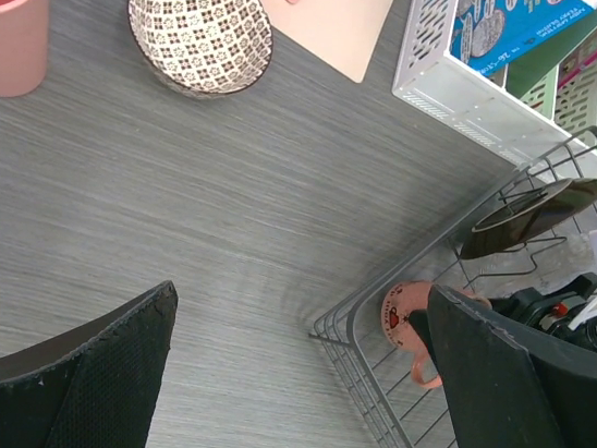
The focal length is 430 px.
larger camera distance point x=541, y=117 or point x=463, y=316 = point x=541, y=117
point x=52, y=428 depth estimate = 7.7 centimeters
camera depth of point x=410, y=130 = 49.8 centimeters
point x=86, y=228 camera range = 34.3 centimeters
distance camera to point x=227, y=337 = 37.2 centimeters
